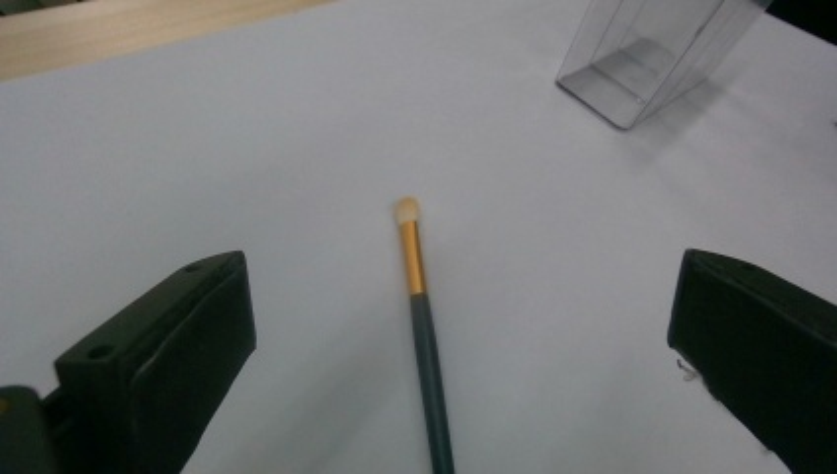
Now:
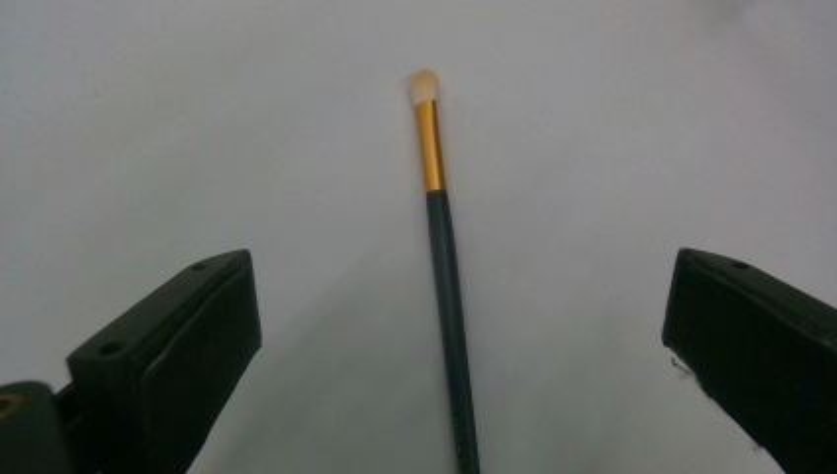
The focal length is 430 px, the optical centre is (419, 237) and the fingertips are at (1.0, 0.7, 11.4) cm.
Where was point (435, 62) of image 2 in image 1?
[416, 191]
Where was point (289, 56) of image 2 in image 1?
[293, 184]
